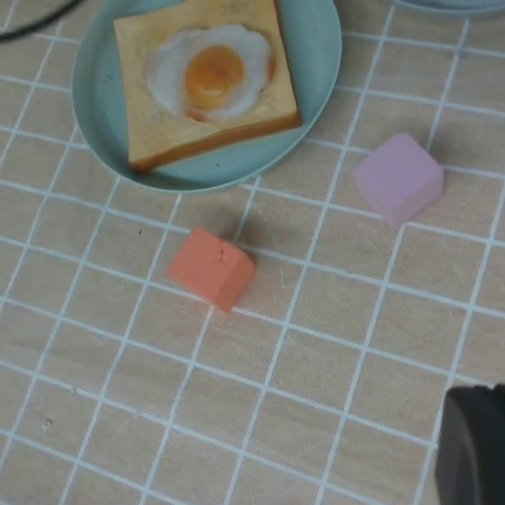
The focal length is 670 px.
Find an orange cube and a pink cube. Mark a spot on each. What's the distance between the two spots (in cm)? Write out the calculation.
Orange cube: pixel (212, 269), depth ~ 38.7 cm
Pink cube: pixel (399, 175), depth ~ 37.2 cm
Difference across the image ~ 11.7 cm
Depth difference = 38.7 - 37.2 = 1.5 cm
Straight-line distance = sqrt(difference across the image**2 + depth difference**2) = sqrt(11.7**2 + 1.5**2) = 11.8 cm
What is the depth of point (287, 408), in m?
0.388
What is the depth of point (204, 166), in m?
0.443
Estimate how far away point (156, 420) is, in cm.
40.8
